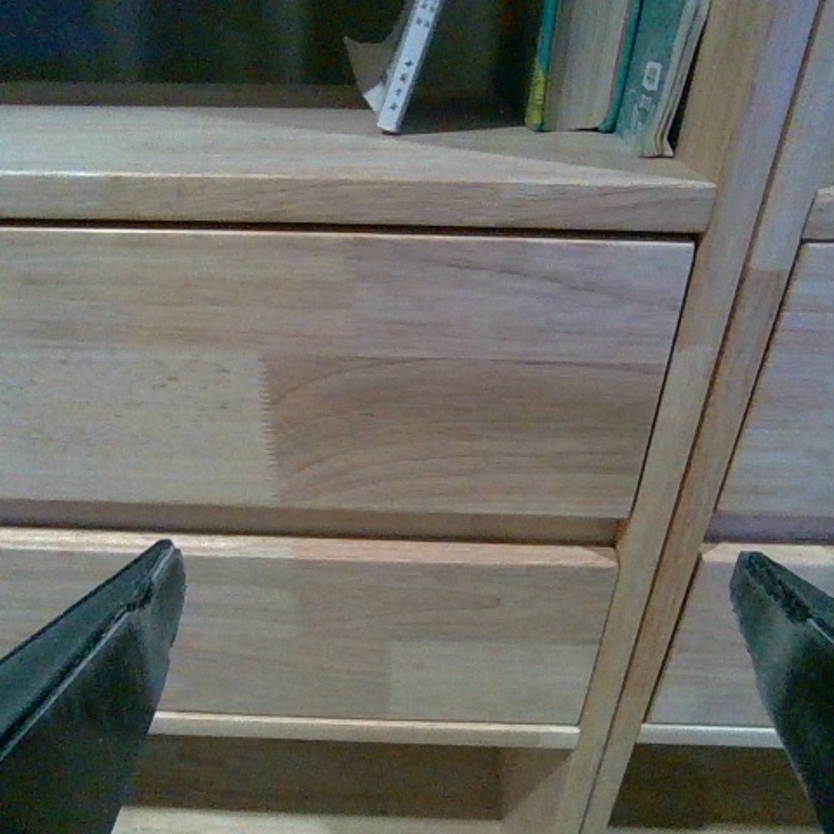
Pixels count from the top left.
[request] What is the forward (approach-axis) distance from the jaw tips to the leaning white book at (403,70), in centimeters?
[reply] 28.2 cm
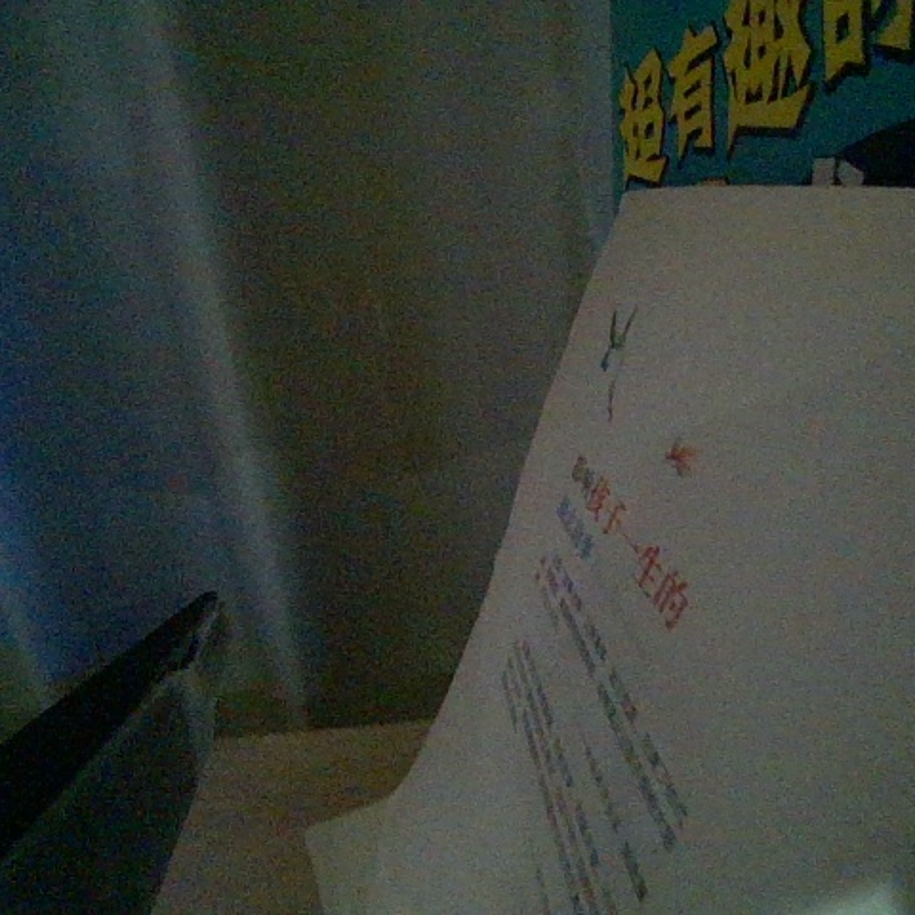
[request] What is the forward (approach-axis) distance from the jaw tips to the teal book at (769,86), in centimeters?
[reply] 5.4 cm
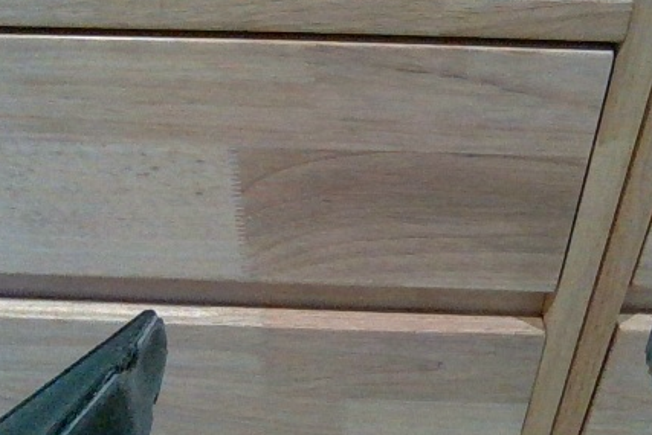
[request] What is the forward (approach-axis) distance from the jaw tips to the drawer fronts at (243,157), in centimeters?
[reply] 19.4 cm
